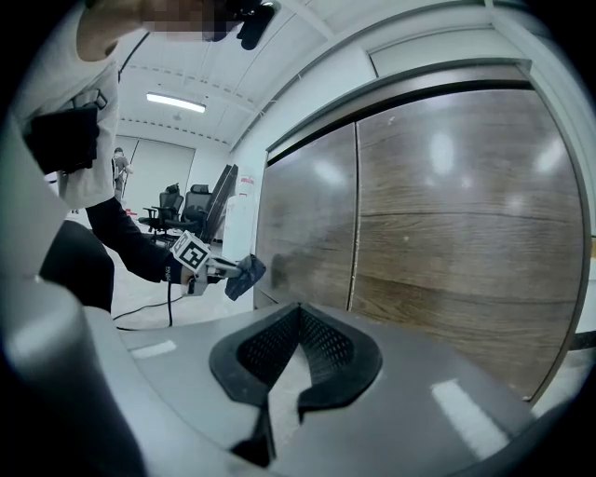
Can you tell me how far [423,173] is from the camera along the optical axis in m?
0.149

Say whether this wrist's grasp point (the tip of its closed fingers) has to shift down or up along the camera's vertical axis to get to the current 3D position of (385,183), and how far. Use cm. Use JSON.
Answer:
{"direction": "up", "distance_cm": 13.1}

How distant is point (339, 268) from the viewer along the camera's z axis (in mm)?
246

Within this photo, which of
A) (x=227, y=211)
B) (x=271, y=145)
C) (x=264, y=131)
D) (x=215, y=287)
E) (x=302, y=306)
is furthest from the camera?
(x=264, y=131)

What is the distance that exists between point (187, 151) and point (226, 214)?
290.0cm

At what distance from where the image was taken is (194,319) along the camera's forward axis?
465mm

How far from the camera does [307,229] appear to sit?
0.315 meters

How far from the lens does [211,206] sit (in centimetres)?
224.8

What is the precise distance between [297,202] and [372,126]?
235 mm

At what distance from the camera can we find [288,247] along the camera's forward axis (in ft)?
1.190

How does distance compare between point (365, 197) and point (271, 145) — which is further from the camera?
point (271, 145)

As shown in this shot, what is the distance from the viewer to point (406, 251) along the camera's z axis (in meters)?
0.165

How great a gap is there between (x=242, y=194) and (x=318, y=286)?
5.605 feet

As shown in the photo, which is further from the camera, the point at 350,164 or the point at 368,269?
the point at 350,164

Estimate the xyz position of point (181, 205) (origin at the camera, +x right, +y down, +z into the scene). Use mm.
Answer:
(-2393, -566, 2238)

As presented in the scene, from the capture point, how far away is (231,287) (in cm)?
38.9

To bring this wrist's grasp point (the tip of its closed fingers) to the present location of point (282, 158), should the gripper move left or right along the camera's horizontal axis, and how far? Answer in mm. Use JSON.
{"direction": "left", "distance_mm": 55}

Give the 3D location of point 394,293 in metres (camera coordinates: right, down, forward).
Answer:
(0.131, 0.085, 0.169)

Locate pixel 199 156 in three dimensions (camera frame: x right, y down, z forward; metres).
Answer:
(-2.612, -1.969, 2.842)

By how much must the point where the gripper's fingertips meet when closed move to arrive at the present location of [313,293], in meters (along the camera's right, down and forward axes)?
(0.031, 0.074, 0.180)

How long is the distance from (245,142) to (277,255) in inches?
129.25

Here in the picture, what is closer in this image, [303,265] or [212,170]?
[303,265]

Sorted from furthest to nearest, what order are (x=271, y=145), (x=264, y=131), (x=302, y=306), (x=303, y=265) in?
(x=264, y=131) > (x=271, y=145) > (x=303, y=265) > (x=302, y=306)

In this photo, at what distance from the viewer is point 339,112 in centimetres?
25.8

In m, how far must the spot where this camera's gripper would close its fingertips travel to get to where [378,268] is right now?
0.149

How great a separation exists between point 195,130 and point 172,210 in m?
2.187

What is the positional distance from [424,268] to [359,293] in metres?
0.104
